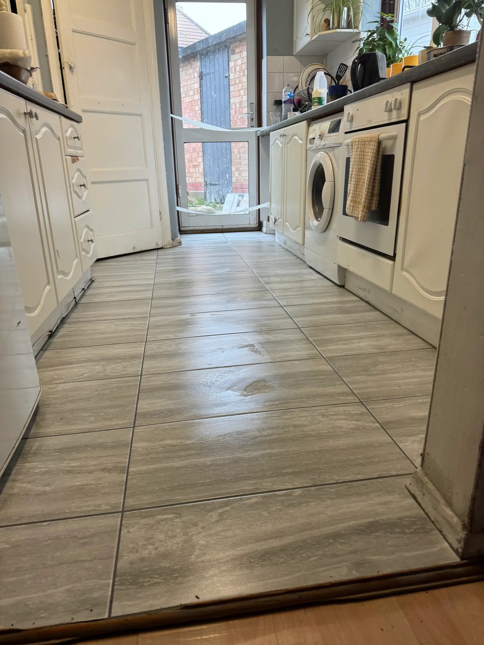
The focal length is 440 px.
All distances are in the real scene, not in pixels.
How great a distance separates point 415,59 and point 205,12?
2861 mm

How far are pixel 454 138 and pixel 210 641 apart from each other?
57.7 inches

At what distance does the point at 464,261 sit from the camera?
0.72 meters

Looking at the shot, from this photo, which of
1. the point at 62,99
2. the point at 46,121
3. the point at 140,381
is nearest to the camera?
the point at 140,381

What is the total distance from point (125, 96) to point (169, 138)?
22.9 inches

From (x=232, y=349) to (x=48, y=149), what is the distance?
1.18m

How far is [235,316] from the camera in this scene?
81.0 inches

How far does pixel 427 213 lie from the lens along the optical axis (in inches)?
61.4

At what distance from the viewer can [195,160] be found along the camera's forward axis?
443 centimetres

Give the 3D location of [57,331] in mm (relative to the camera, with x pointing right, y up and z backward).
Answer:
(-815, -41, -1938)

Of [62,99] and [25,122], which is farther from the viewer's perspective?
[62,99]

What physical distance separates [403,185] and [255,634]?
5.12ft

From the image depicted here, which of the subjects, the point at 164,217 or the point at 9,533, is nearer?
the point at 9,533

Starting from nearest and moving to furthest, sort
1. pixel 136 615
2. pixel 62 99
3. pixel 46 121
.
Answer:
pixel 136 615 < pixel 46 121 < pixel 62 99

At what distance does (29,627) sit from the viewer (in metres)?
0.69

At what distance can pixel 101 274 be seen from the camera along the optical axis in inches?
117

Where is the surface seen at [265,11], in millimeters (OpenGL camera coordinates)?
(206, 2731, -3848)

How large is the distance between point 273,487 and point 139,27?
3.58 metres

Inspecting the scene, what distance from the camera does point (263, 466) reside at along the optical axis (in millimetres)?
1047

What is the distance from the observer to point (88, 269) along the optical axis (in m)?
2.69

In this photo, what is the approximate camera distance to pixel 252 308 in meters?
2.16

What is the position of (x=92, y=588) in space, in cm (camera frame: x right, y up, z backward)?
(-26, -46, -75)

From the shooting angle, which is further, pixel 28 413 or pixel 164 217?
pixel 164 217
